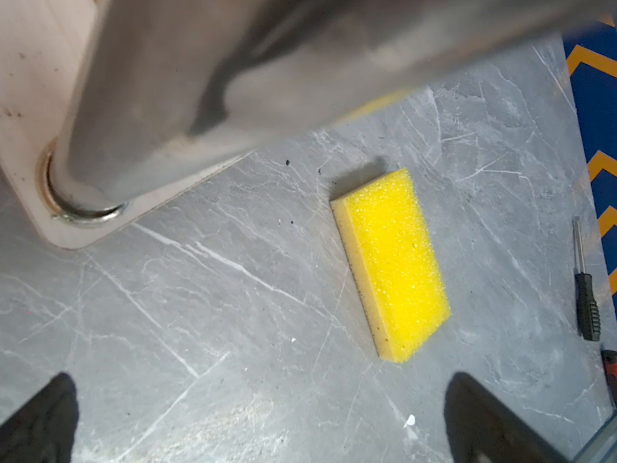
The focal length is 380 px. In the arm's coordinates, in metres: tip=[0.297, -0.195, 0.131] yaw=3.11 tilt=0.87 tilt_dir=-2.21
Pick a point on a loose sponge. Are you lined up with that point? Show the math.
Loose sponge: pixel (392, 263)
Spot straight below the gripper: (131, 332)
Gap right in the image: about 0.180 m
Gap up in the image: about 0.032 m
Image right, in the arm's axes = (cos(yaw), sin(yaw)) = (cos(3.11), sin(3.11)) = (-1.000, 0.032)
Image up, in the arm's axes = (-sin(yaw), cos(yaw)) = (-0.032, -1.000)
Move = gap right * image right + gap up * image up = 0.180 * (-1.000, 0.032) + 0.032 * (-0.032, -1.000) = (-0.181, -0.026) m
Goal = tip + move = (0.297, -0.195) + (-0.181, -0.026) = (0.116, -0.221) m
Distance to move = sqrt((-0.181)^2 + (-0.026)^2) = 0.183 m
Lined up (within 0.02 m)? 0.183 >= 0.02, so no
